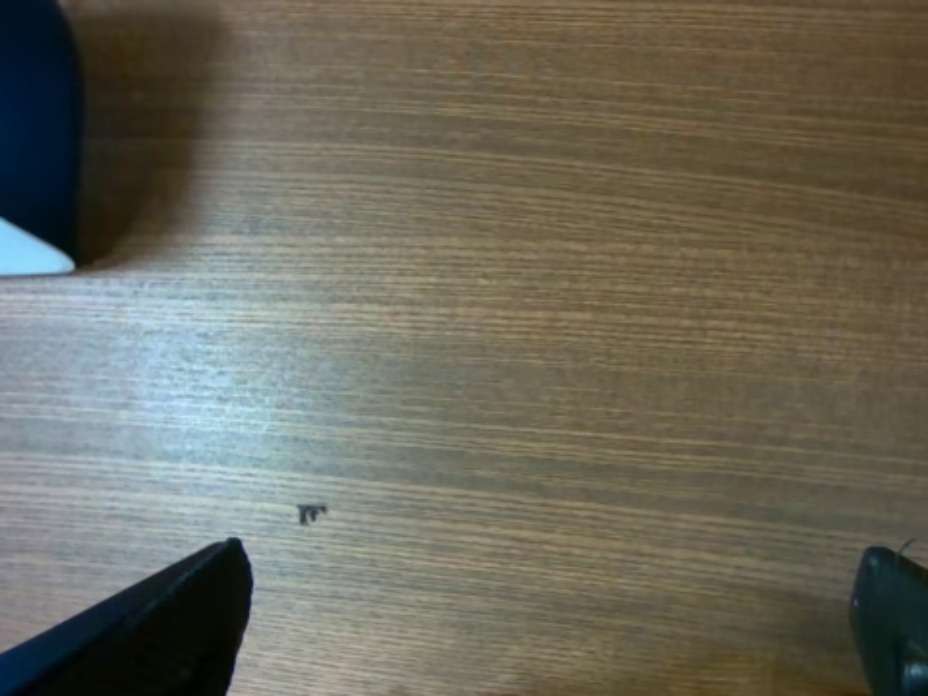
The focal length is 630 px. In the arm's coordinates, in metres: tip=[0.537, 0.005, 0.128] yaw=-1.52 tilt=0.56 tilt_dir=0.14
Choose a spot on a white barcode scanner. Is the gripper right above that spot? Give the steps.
White barcode scanner: at (8, 60)
Going straight down, the gripper lands at: (573, 490)
Error right in the picture ≈ -0.197 m
Error up in the picture ≈ 0.149 m
Picture right, in the arm's axes = (cos(yaw), sin(yaw)) = (cos(-1.52), sin(-1.52)) = (0.051, -0.999)
Picture up, in the arm's axes = (-sin(yaw), cos(yaw)) = (0.999, 0.051)
Move = error right · picture right + error up · picture up = -0.197 · (0.051, -0.999) + 0.149 · (0.999, 0.051) = (0.139, 0.204) m
New position = tip + move = (0.537, 0.005) + (0.139, 0.204) = (0.676, 0.209) m
Distance to move = √(0.139² + 0.204²) = 0.247 m
Lined up (within 0.02 m)? 0.247 ≥ 0.02, so no
